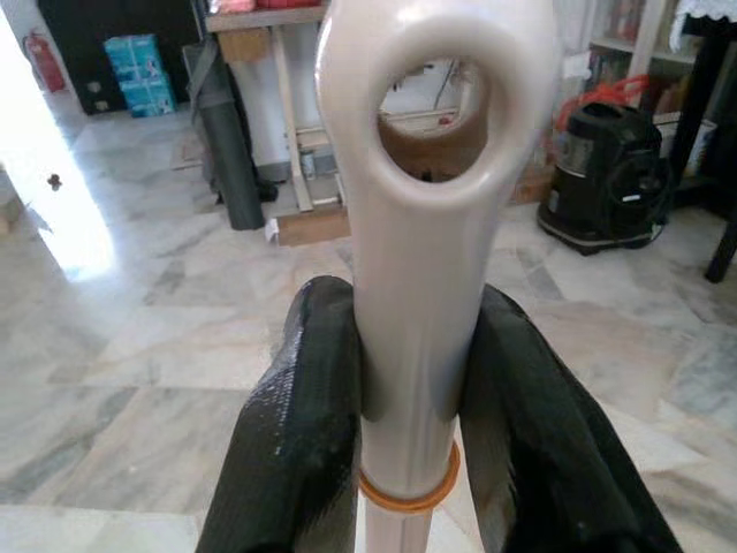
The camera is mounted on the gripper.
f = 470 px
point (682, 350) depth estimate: 43.9 in
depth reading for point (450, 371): 3.2 in
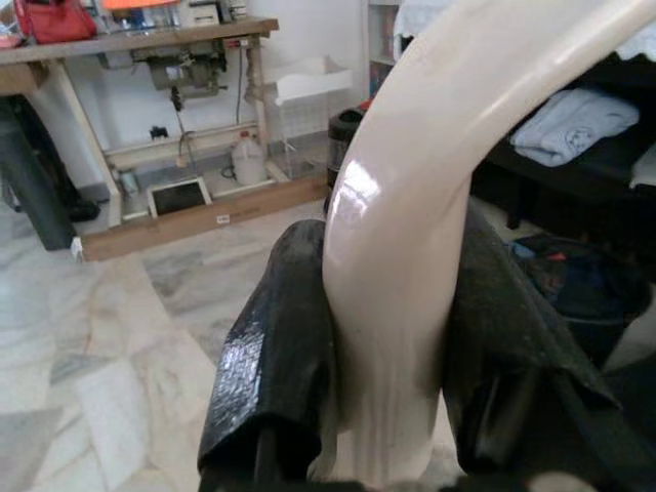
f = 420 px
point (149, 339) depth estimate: 45.6 in
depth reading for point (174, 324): 47.4 in
